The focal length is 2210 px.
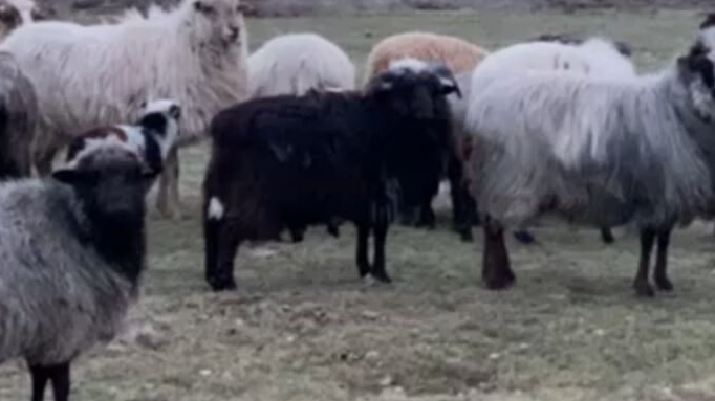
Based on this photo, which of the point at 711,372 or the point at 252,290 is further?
the point at 252,290

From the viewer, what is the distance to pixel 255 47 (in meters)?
28.8

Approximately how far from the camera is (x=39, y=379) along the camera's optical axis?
362 inches

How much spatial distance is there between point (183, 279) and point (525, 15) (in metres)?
24.7

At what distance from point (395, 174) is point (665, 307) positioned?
1.88m

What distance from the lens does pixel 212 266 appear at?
12970 millimetres

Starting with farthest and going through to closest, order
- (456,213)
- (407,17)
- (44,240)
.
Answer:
(407,17)
(456,213)
(44,240)

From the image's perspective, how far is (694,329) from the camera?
456 inches

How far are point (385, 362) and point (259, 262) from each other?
327 centimetres

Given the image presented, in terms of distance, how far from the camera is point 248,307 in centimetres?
1223

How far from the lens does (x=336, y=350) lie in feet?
36.5

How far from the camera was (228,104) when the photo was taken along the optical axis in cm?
1574

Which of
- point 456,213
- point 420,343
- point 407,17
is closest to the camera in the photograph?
point 420,343

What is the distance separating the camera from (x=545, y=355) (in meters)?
11.1

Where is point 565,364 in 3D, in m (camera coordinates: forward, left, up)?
(10.92, -1.03, -0.82)

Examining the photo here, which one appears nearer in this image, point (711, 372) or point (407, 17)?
point (711, 372)

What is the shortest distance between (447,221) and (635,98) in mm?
3341

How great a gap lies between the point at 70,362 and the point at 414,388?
1.88m

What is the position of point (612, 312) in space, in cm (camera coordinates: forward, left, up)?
(1208, -140, -62)

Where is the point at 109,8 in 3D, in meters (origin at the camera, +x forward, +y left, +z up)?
(39.80, 4.43, 3.43)

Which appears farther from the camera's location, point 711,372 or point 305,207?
point 305,207

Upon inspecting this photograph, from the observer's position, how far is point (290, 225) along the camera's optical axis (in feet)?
42.5

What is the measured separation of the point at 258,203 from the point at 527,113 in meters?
1.65
